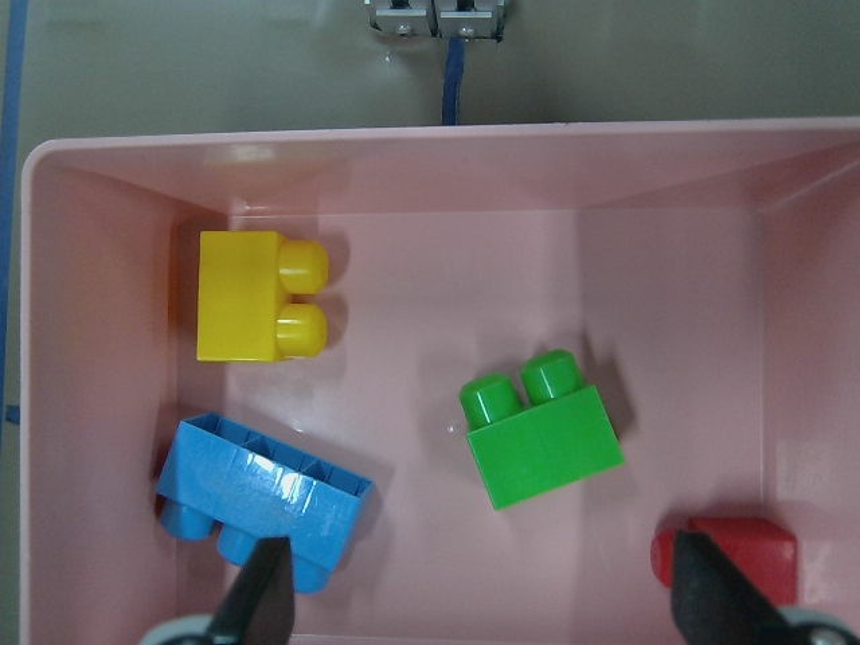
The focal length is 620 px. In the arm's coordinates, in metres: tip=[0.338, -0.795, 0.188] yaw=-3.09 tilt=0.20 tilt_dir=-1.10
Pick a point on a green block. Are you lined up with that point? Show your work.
Green block: pixel (530, 450)
Spot straight below the gripper: (484, 476)
Offset right in the picture ≈ 0.022 m
Offset up in the picture ≈ 0.012 m
Picture right, in the arm's axes = (cos(yaw), sin(yaw)) = (cos(-3.09), sin(-3.09)) = (-0.999, -0.052)
Picture up, in the arm's axes = (-sin(yaw), cos(yaw)) = (0.052, -0.999)
Move = offset right · picture right + offset up · picture up = 0.022 · (-0.999, -0.052) + 0.012 · (0.052, -0.999) = (-0.021, -0.013) m
Goal = tip + move = (0.338, -0.795) + (-0.021, -0.013) = (0.317, -0.808) m
Length of the move = √((-0.021)² + (-0.013)²) = 0.025 m
Lined up (within 0.02 m)? 0.025 ≥ 0.02, so no
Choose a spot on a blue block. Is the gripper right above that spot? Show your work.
Blue block: pixel (229, 476)
Spot straight below the gripper: (484, 476)
Offset right in the picture ≈ -0.119 m
Offset up in the picture ≈ 0.000 m
Picture right, in the arm's axes = (cos(yaw), sin(yaw)) = (cos(-3.09), sin(-3.09)) = (-0.999, -0.052)
Picture up, in the arm's axes = (-sin(yaw), cos(yaw)) = (0.052, -0.999)
Move = offset right · picture right + offset up · picture up = -0.119 · (-0.999, -0.052) + 0.000 · (0.052, -0.999) = (0.119, 0.006) m
Goal = tip + move = (0.338, -0.795) + (0.119, 0.006) = (0.457, -0.789) m
Length of the move = √(0.119² + 0.006²) = 0.119 m
Lined up (within 0.02 m)? 0.119 ≥ 0.02, so no
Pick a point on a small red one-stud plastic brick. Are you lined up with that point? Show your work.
Small red one-stud plastic brick: pixel (759, 547)
Spot straight below the gripper: (484, 476)
Offset right in the picture ≈ 0.122 m
Offset up in the picture ≈ -0.032 m
Picture right, in the arm's axes = (cos(yaw), sin(yaw)) = (cos(-3.09), sin(-3.09)) = (-0.999, -0.052)
Picture up, in the arm's axes = (-sin(yaw), cos(yaw)) = (0.052, -0.999)
Move = offset right · picture right + offset up · picture up = 0.122 · (-0.999, -0.052) + (-0.032) · (0.052, -0.999) = (-0.124, 0.026) m
Goal = tip + move = (0.338, -0.795) + (-0.124, 0.026) = (0.214, -0.769) m
Length of the move = √((-0.124)² + 0.026²) = 0.127 m
Lined up (within 0.02 m)? 0.127 ≥ 0.02, so no
